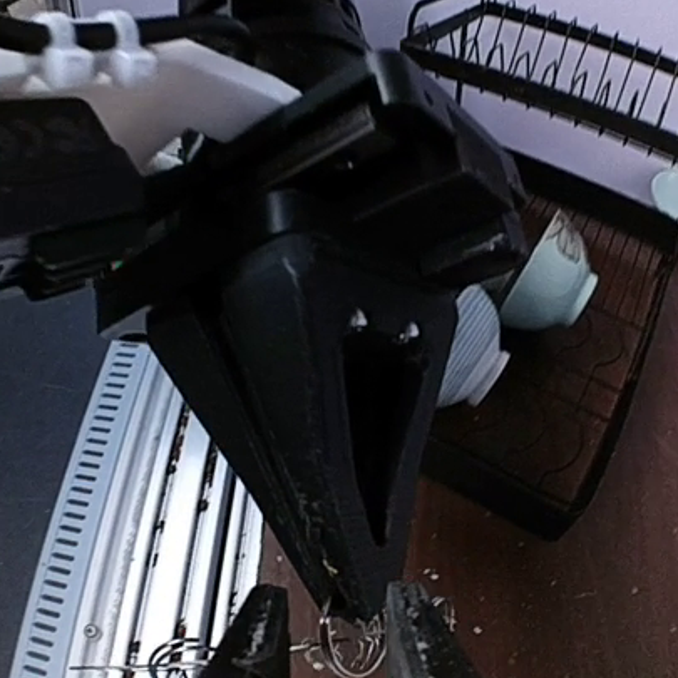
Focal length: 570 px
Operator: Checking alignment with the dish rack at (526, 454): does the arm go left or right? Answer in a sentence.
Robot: In the photo, the dish rack at (526, 454) is found to the right of the gripper.
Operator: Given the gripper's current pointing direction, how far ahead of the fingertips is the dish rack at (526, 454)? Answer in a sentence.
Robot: Measured along the approach axis, the fingertips are short of the dish rack at (526, 454) by 274 millimetres.
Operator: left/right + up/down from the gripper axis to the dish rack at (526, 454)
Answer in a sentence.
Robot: Aligning the claw with the dish rack at (526, 454) in gripper coordinates takes 155 millimetres right and 186 millimetres down.
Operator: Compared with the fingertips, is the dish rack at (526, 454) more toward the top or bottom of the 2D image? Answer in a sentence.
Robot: The dish rack at (526, 454) is closer to the top edge than the fingertips.
